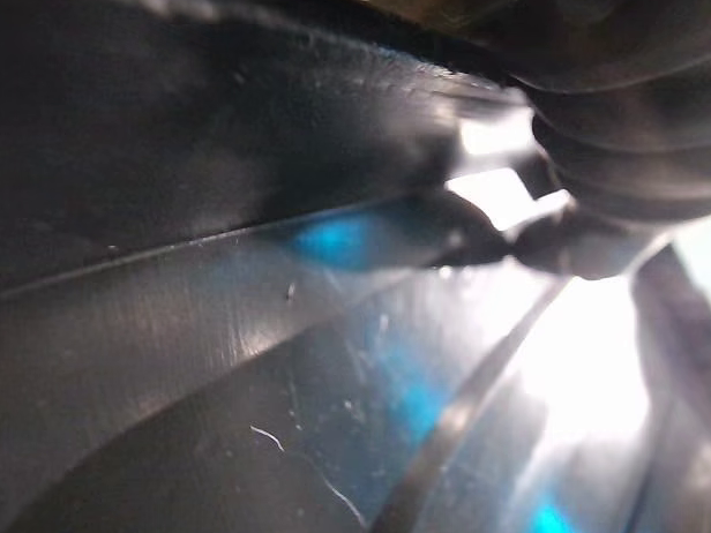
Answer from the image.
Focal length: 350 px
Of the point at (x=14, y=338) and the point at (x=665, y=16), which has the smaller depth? the point at (x=665, y=16)
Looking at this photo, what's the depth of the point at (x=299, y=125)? 2.5 in
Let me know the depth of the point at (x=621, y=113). 2.4 in
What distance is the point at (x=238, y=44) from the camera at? 1.8 in
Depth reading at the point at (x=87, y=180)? 2.1 in
